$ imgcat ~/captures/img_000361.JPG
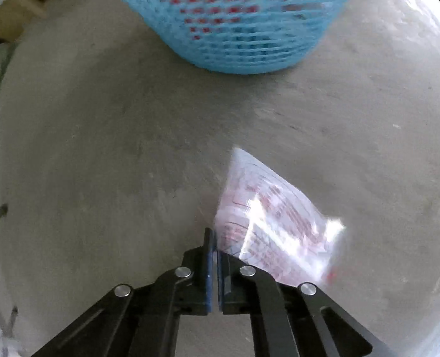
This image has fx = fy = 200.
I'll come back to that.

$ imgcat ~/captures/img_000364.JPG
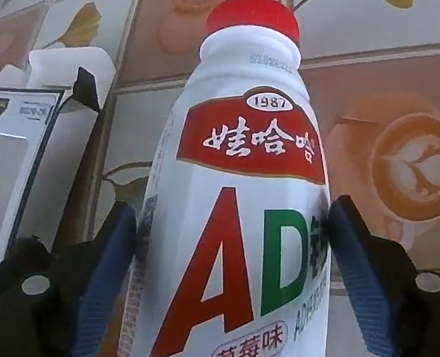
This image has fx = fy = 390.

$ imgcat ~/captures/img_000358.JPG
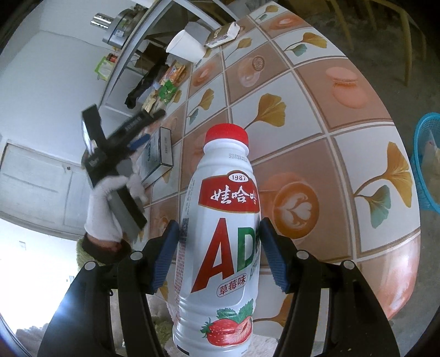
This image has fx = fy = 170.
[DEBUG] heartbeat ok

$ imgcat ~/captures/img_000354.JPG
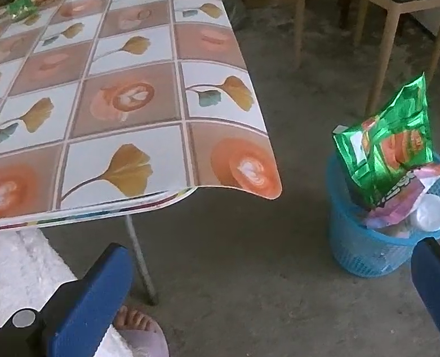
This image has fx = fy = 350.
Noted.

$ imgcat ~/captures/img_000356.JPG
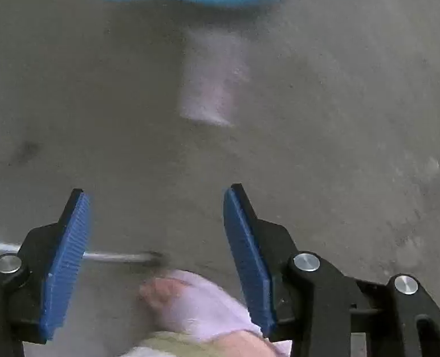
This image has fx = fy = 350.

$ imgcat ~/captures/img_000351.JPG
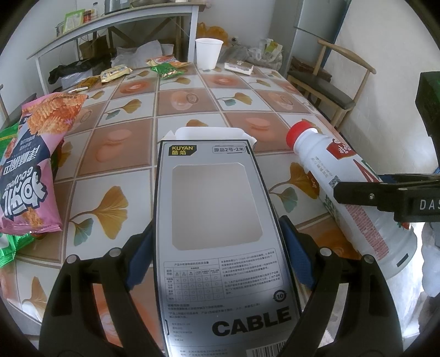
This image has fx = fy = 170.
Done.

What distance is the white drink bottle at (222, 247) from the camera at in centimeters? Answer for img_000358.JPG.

About 9.5 centimeters from the camera.

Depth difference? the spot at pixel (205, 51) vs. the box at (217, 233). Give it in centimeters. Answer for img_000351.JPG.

Something like 24.7 centimeters.

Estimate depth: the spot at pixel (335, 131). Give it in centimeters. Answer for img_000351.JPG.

It's 27.5 centimeters away.

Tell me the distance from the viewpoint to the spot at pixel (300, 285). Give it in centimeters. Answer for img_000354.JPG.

Depth: 66.1 centimeters.

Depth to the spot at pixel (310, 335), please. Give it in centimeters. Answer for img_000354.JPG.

The camera is 59.4 centimeters from the spot at pixel (310, 335).

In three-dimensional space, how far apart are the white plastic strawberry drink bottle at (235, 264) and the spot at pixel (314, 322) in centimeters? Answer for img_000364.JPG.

Estimated: 3.0 centimeters.

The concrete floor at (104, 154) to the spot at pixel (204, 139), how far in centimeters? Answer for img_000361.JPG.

Around 10.7 centimeters.

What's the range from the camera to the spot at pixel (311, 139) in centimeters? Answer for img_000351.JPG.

Around 15.9 centimeters.

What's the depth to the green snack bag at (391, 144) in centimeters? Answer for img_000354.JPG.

About 52.2 centimeters from the camera.

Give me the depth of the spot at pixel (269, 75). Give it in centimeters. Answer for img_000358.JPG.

It's about 17.1 centimeters away.

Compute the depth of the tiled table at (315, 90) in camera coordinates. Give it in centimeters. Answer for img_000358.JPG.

Approximately 12.4 centimeters.

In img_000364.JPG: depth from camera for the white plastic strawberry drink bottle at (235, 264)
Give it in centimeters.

That's 10.1 centimeters.

